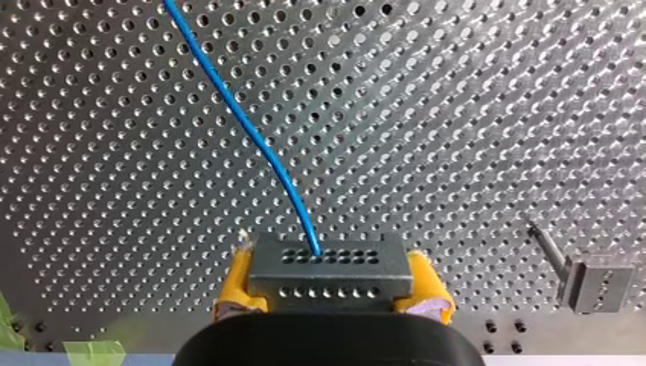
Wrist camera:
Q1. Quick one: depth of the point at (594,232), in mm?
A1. Roughly 421 millimeters

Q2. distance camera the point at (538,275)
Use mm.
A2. Roughly 448 millimeters

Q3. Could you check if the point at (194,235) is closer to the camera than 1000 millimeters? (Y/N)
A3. Y

